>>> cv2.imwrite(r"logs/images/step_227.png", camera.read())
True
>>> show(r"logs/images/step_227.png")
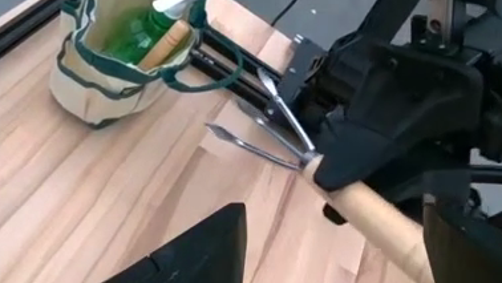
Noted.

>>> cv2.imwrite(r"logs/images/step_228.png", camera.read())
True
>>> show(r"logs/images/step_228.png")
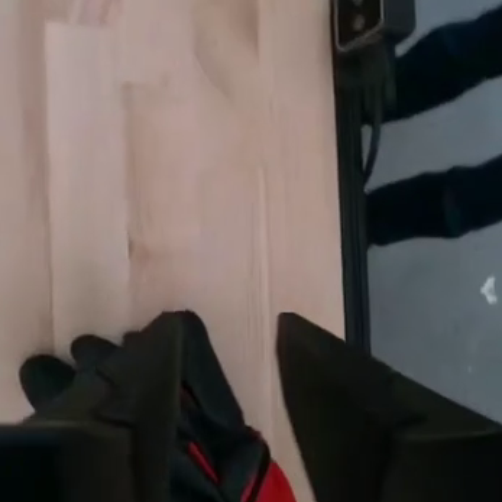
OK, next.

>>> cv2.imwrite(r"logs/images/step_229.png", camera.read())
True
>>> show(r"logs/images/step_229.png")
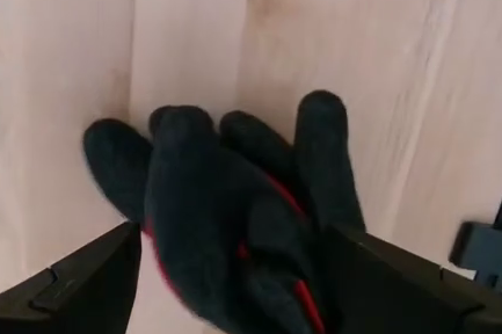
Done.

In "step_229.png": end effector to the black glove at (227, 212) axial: 2.7 cm
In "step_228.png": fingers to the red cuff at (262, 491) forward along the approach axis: 9.5 cm
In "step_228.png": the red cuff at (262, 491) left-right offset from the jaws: 2.9 cm to the right
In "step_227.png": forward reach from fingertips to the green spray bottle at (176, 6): 40.5 cm
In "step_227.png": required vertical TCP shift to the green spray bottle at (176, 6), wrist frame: 4.5 cm up
